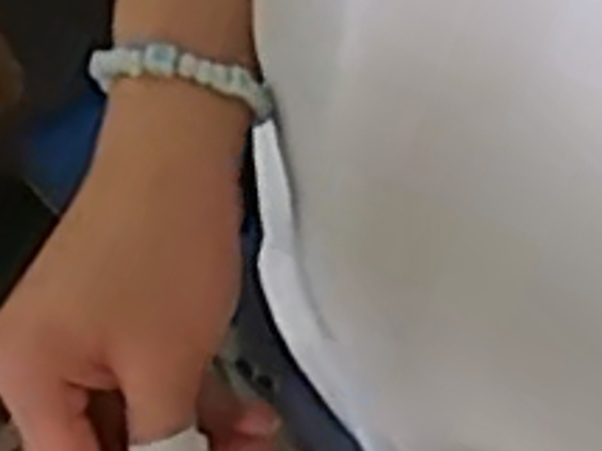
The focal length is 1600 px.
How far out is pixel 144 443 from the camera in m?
0.485

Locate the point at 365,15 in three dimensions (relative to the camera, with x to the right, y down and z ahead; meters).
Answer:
(0.014, -0.045, 0.349)

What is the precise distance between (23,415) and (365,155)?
160 mm

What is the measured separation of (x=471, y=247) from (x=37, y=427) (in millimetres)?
170

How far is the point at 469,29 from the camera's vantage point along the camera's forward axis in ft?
1.071

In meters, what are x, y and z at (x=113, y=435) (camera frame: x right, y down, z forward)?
(-0.057, 0.064, 0.488)

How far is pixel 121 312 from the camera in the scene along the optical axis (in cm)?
47.0

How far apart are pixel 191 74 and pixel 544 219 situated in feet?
0.523

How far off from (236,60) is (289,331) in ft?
0.524

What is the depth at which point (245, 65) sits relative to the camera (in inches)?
19.21

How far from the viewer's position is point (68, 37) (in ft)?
5.882

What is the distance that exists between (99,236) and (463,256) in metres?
0.133

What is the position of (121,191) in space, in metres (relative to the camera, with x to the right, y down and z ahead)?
(-0.052, -0.010, 0.473)

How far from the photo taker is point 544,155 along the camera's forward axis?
0.336 meters

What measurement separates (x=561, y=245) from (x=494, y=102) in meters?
0.039

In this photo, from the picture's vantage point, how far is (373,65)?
0.357 metres

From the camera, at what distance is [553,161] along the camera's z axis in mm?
336

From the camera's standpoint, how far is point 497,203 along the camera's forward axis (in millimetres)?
356
